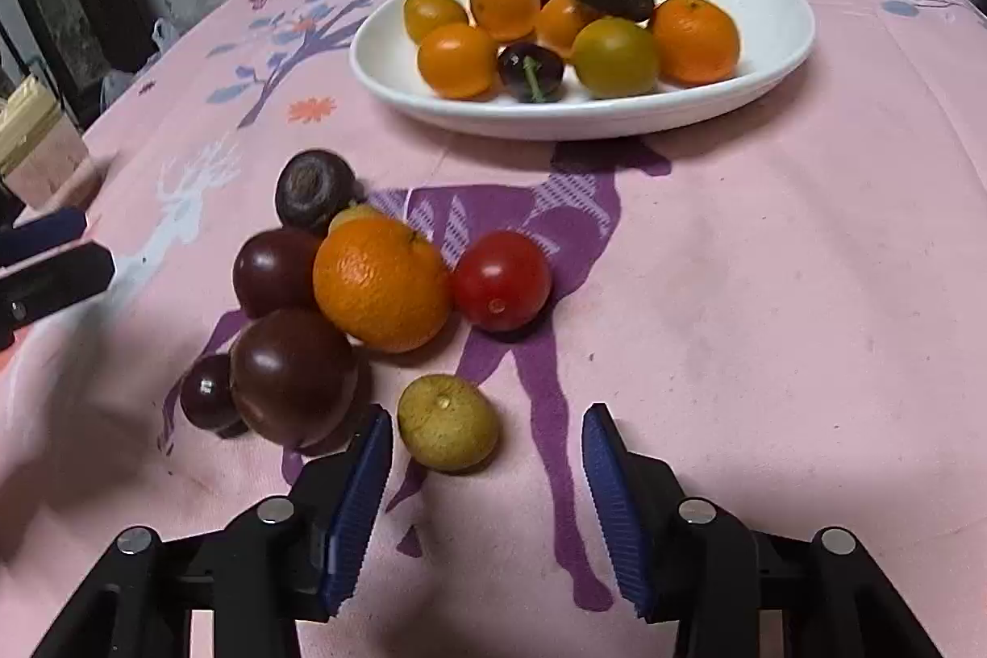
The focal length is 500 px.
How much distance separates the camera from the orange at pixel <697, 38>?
Maybe 18.0 centimeters.
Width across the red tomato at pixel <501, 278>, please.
About 2.9 centimeters.
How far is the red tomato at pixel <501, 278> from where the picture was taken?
Depth: 13.7 centimeters.
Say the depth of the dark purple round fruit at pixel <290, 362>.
12.5 centimeters from the camera.
